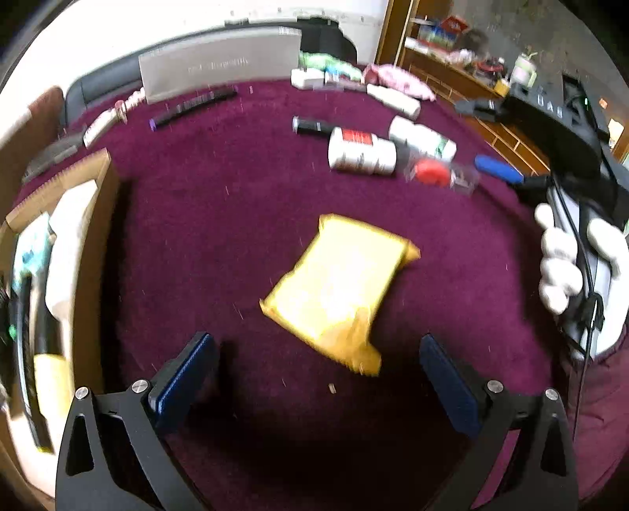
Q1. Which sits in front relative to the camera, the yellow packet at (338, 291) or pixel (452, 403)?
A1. pixel (452, 403)

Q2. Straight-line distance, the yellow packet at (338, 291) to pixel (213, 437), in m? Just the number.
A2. 0.103

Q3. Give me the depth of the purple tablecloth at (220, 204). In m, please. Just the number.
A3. 0.169

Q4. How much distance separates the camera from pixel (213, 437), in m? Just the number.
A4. 0.091

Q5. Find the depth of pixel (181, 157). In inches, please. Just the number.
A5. 7.8

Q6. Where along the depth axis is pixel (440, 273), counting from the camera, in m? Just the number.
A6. 0.160

